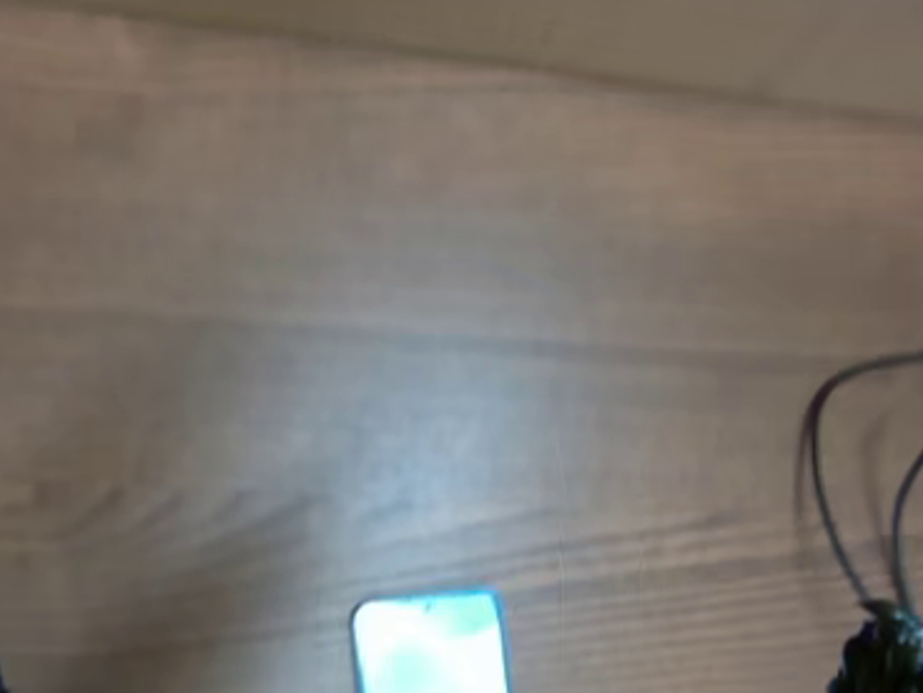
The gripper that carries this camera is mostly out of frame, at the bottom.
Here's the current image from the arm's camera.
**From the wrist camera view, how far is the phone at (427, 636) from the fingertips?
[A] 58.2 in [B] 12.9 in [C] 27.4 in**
B

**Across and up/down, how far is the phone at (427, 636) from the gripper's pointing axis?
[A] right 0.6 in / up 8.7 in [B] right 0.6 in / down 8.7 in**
B

